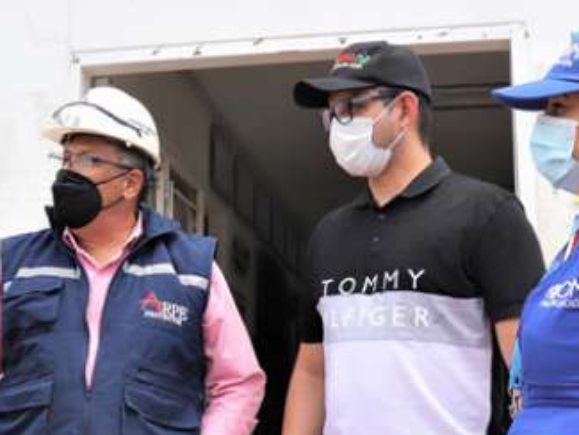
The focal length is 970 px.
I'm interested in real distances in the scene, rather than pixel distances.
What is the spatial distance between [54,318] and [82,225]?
0.25 m

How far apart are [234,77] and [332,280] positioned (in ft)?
8.62

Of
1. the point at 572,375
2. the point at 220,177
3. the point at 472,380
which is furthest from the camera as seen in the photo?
the point at 220,177

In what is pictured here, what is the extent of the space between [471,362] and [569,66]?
0.72 m

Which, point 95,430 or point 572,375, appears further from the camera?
point 95,430

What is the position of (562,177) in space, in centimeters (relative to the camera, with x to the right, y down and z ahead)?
(48, -7, 182)

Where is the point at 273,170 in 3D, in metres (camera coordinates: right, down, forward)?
(-0.11, -0.32, 6.63)

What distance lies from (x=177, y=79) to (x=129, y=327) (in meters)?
2.33

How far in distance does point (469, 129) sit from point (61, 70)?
315 cm

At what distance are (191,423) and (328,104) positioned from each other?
2.81 ft

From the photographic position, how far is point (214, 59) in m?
3.34

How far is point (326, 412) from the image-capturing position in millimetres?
2320

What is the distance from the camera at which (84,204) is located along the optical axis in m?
2.45

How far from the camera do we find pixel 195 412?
7.95 ft

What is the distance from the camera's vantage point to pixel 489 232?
7.28ft

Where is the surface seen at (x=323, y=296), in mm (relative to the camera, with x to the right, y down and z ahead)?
(80, 191, 2372)

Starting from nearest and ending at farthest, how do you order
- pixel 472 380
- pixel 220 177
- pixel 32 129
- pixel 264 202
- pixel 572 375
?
pixel 572 375 < pixel 472 380 < pixel 32 129 < pixel 220 177 < pixel 264 202

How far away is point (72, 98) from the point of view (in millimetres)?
3353

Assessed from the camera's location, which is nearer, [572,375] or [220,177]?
[572,375]

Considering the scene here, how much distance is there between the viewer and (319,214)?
312 inches

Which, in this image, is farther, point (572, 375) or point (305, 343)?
point (305, 343)

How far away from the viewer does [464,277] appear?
2209 millimetres

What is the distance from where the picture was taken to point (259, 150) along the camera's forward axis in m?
6.17
